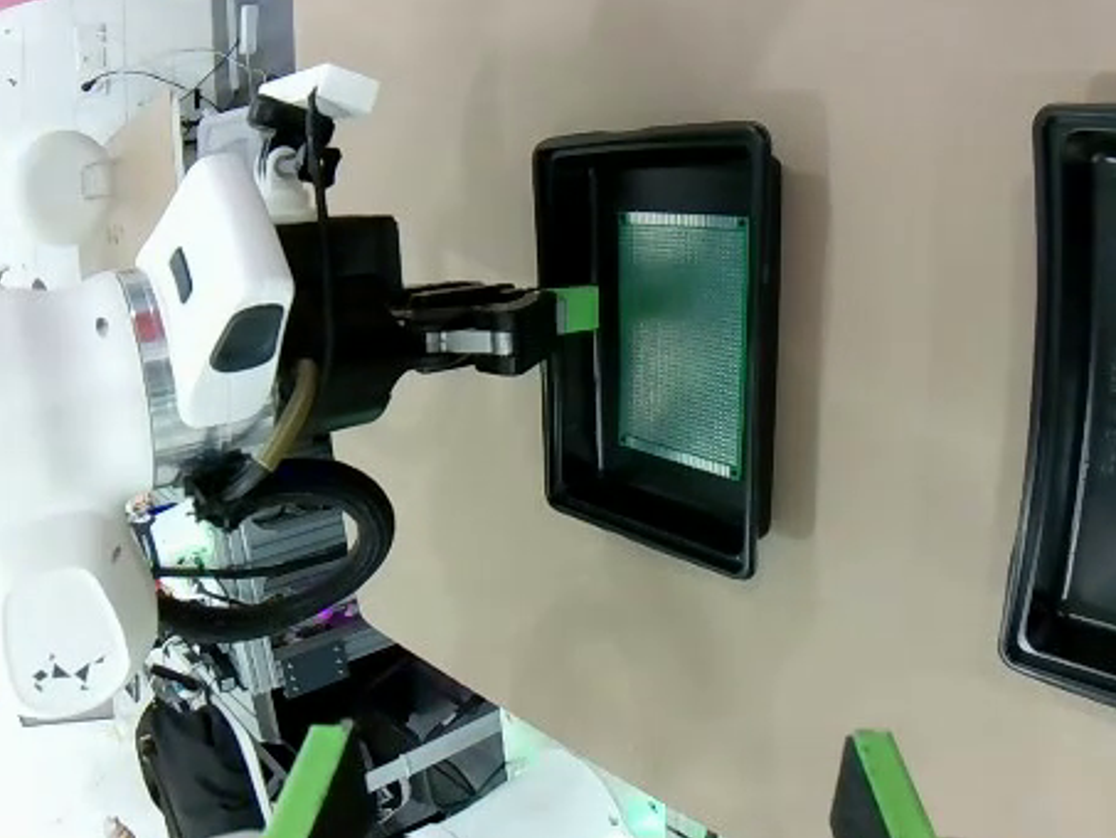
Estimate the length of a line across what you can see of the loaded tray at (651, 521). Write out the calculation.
Actual size ≈ 19.2 cm
Opposite edges: (656, 126), (656, 548)
Apparent size = 548 - 126 = 422 px
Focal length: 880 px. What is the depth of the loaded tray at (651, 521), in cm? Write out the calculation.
Depth = focal length · actual size / apparent size = 880 · 19.2 / 422 = 40.0 cm
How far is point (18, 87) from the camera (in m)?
2.33
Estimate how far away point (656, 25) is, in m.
0.36
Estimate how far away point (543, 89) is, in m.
0.43
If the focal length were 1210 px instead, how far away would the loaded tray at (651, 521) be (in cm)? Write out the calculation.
Depth = focal length · actual size / apparent size = 1210 · 19.2 / 422 = 55.1 cm
